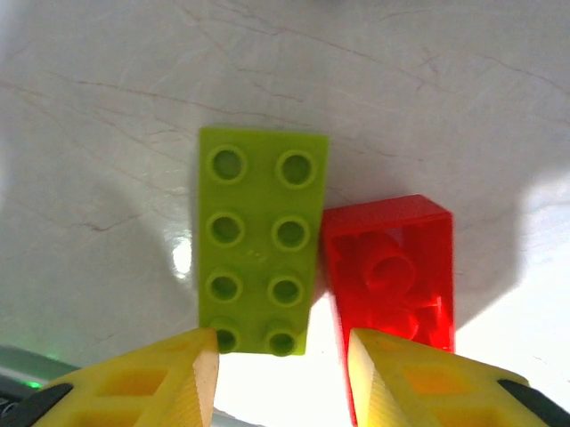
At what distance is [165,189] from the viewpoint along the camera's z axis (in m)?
0.106

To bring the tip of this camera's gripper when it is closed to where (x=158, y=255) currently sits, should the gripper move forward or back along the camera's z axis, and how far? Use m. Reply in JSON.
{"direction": "forward", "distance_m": 0.020}

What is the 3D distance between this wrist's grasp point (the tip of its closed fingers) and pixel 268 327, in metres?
0.008

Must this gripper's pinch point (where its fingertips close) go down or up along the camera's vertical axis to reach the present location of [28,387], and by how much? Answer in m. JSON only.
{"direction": "down", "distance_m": 0.029}

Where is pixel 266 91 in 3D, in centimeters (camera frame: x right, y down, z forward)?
(-0.4, -3.5, 9.8)

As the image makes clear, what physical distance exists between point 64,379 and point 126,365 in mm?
11

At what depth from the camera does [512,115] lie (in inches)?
3.94

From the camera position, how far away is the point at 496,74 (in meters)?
0.097

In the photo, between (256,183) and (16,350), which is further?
(16,350)

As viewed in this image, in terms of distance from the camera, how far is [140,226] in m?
0.109

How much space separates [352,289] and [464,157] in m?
0.052

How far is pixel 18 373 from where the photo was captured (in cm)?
12.6

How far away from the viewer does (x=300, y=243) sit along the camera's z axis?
0.296ft

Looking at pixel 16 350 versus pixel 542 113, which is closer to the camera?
pixel 542 113

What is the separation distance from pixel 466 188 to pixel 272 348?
76mm

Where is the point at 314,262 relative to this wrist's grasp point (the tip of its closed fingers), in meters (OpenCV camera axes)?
(0.009, -0.022, 0.002)

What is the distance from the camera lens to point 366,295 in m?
0.096

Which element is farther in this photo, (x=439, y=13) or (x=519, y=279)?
(x=519, y=279)

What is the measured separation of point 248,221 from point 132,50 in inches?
2.22

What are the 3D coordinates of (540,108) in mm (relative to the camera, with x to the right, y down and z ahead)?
(75, -31, 100)

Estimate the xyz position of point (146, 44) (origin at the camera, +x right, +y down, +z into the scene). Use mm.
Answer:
(-36, -46, 94)

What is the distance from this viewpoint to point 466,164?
10.4 centimetres

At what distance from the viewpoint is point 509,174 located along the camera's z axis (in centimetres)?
10.6

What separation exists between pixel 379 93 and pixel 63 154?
0.094m

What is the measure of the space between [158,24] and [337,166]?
63 mm
